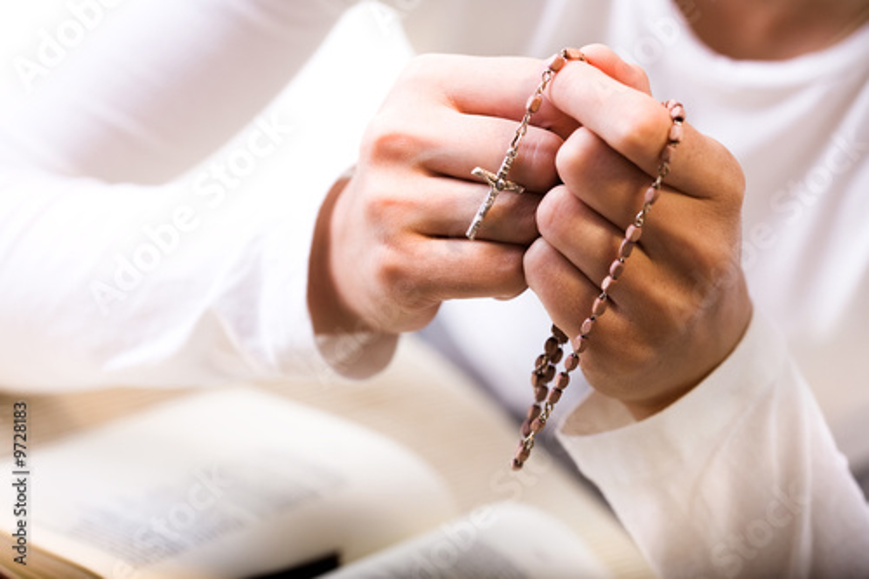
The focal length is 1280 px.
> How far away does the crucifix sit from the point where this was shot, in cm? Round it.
42
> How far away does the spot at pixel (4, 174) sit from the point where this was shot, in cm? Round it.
55
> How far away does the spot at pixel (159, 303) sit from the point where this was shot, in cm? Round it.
56
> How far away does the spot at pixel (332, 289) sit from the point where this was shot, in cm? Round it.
52
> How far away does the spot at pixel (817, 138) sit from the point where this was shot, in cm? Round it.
54
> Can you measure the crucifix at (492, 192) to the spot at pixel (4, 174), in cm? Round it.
25
